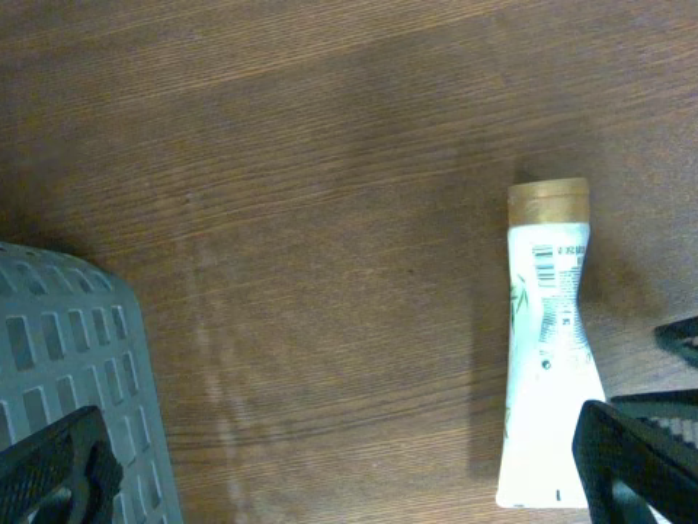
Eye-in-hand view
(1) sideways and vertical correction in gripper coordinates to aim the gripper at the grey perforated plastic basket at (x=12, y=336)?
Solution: To line the gripper up with the grey perforated plastic basket at (x=12, y=336) in its own frame, it should move 15 cm to the left and 5 cm down.
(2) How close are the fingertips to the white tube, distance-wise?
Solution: The separation between the fingertips and the white tube measures 24 cm.
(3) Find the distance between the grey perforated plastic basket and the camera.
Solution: The range from the camera to the grey perforated plastic basket is 21 cm.
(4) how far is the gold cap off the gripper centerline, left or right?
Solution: Lining my fingers up with the gold cap takes a sideways move of 12 cm to the right.
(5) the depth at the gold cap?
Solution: As far as I can tell, the gold cap is 29 cm from the camera.
